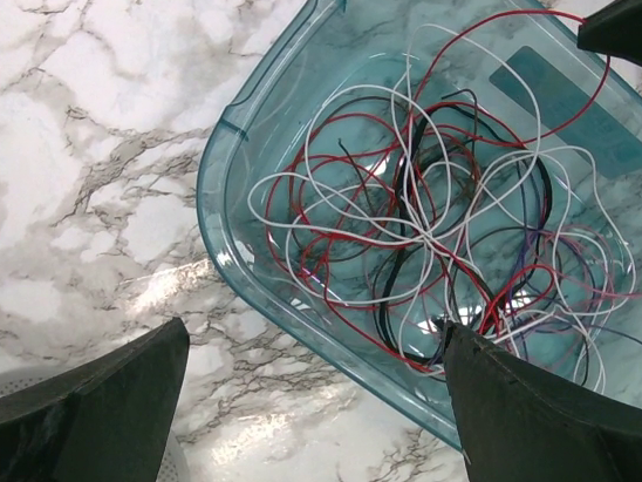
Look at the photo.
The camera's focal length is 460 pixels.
> how far left or right do the fingers have to go to be in line with the bowl @ (x=348, y=36)
Measure in millimetres.
Right 19 mm.
> Along the gripper's pointing direction, would the bowl @ (x=348, y=36) lie beyond a 150 mm advance? Write 1 for yes and 0 for no.
1
